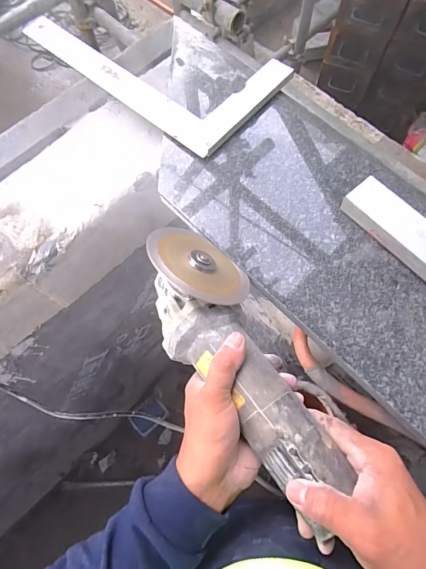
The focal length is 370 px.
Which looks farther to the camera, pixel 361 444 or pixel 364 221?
pixel 364 221

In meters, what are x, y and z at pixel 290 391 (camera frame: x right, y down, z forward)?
(0.063, 0.088, 0.302)

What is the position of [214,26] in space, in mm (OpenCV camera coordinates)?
(5, -666, 948)

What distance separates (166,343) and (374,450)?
193 mm

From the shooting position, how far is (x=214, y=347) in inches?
12.66

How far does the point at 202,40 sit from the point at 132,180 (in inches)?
8.93

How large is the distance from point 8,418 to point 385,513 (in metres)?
0.632

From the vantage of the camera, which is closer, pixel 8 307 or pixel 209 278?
pixel 209 278

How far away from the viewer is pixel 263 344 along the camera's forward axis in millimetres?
806

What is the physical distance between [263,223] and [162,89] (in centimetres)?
23.3

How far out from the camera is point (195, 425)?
11.77 inches

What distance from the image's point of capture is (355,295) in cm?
36.9

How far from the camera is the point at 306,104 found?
89.7cm

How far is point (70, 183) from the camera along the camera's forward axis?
1.492ft

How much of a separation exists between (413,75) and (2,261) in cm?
167.1

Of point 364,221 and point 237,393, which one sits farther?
point 364,221

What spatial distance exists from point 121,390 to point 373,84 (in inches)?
62.07

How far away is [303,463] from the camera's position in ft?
0.894

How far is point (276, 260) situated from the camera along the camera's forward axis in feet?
1.266

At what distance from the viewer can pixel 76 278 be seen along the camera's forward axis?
19.74 inches

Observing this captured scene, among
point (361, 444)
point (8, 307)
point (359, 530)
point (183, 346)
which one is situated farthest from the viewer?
point (8, 307)

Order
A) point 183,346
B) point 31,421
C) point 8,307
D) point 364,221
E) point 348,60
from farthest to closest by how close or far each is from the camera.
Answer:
point 348,60
point 31,421
point 8,307
point 364,221
point 183,346

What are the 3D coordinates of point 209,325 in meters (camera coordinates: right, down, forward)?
(-0.003, 0.036, 0.327)
